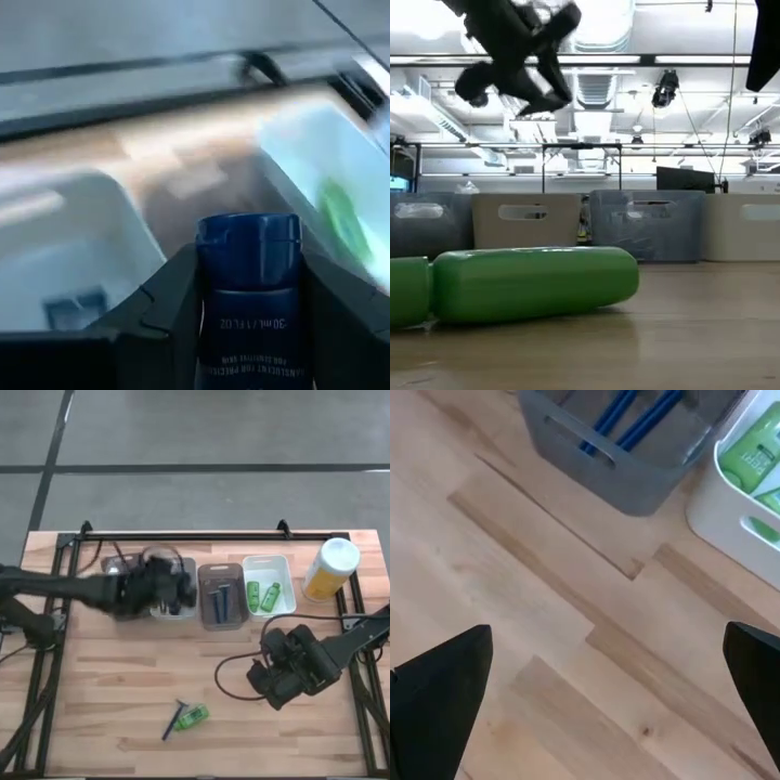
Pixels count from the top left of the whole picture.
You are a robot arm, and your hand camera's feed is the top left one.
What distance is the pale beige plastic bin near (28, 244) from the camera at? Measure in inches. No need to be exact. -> 11 in
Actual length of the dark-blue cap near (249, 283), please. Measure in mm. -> 25 mm
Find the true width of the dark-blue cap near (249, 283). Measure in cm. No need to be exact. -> 2 cm
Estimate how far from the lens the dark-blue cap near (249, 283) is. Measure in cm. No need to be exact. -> 8 cm
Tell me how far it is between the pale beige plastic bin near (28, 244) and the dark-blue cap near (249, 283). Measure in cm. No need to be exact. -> 26 cm
